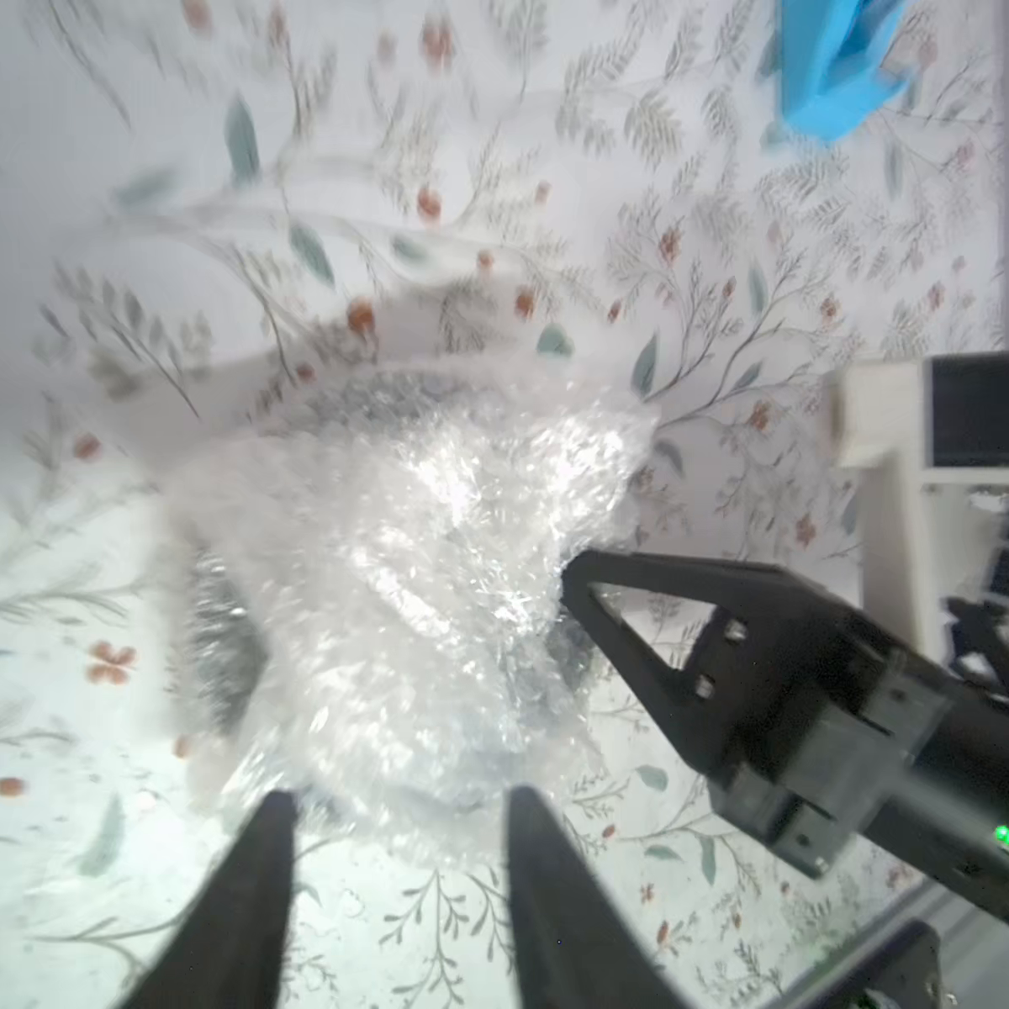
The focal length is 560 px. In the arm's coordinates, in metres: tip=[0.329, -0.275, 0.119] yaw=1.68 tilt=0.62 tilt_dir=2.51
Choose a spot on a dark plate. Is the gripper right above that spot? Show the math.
Dark plate: pixel (218, 650)
Spot straight below the gripper: (309, 681)
Error right in the picture ≈ -0.023 m
Error up in the picture ≈ 0.004 m
Picture right, in the arm's axes = (cos(yaw), sin(yaw)) = (cos(1.68), sin(1.68)) = (-0.109, 0.994)
Picture up, in the arm's axes = (-sin(yaw), cos(yaw)) = (-0.994, -0.109)
Move = error right · picture right + error up · picture up = -0.023 · (-0.109, 0.994) + 0.004 · (-0.994, -0.109) = (-0.001, -0.023) m
Target = tip + move = (0.329, -0.275) + (-0.001, -0.023) = (0.328, -0.298) m
Distance to move = √((-0.001)² + (-0.023)²) = 0.023 m
Lined up (within 0.02 m)? 0.023 ≥ 0.02, so no
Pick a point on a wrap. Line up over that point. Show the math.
Wrap: pixel (413, 594)
Spot straight below the gripper: (309, 681)
Error right in the picture ≈ 0.031 m
Error up in the picture ≈ 0.022 m
Picture right, in the arm's axes = (cos(yaw), sin(yaw)) = (cos(1.68), sin(1.68)) = (-0.109, 0.994)
Picture up, in the arm's axes = (-sin(yaw), cos(yaw)) = (-0.994, -0.109)
Move = error right · picture right + error up · picture up = 0.031 · (-0.109, 0.994) + 0.022 · (-0.994, -0.109) = (-0.025, 0.028) m
Target = tip + move = (0.329, -0.275) + (-0.025, 0.028) = (0.304, -0.247) m
Distance to move = √((-0.025)² + 0.028²) = 0.038 m
Already lined up (within 0.02 m)? 0.038 ≥ 0.02, so no
